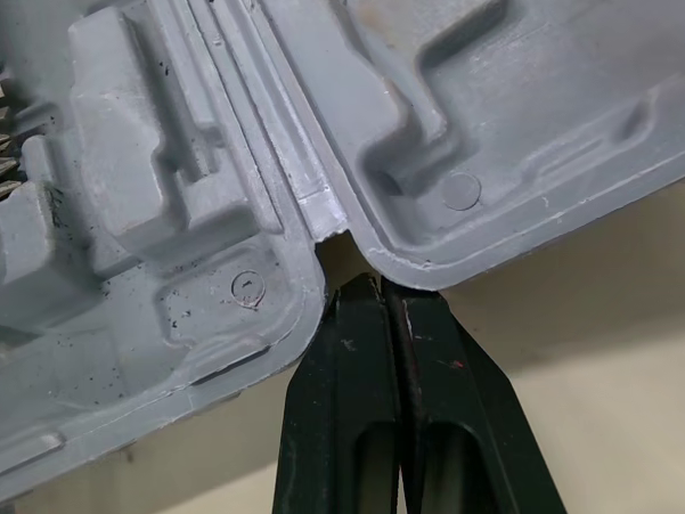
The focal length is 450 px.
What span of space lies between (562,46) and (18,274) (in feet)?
0.43

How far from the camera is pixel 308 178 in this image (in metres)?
0.09

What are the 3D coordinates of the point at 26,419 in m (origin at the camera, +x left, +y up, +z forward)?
(0.075, -0.039, 0.106)

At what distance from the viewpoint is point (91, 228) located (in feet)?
0.36

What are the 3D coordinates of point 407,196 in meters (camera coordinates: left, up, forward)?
(-0.014, 0.013, 0.097)

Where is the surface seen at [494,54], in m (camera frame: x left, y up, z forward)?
(-0.034, 0.045, 0.099)

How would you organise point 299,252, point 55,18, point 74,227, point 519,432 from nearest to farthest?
point 519,432, point 299,252, point 74,227, point 55,18

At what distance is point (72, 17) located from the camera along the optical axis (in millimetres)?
131

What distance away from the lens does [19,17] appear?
13.4 cm

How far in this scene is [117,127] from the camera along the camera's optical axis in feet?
0.34

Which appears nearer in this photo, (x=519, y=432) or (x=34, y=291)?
(x=519, y=432)

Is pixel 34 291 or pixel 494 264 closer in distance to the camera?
pixel 494 264

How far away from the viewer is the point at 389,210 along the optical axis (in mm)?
88

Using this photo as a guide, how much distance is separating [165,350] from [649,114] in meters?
0.11

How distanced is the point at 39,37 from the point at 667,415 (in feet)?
0.63

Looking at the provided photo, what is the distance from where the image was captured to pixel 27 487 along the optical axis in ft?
0.29

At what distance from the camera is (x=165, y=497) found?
10.6 cm

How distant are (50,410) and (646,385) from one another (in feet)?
0.45

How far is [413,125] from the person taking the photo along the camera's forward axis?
0.301ft

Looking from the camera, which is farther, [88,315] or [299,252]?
[88,315]

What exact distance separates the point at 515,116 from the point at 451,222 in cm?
2.7

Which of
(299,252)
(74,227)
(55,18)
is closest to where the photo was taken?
(299,252)
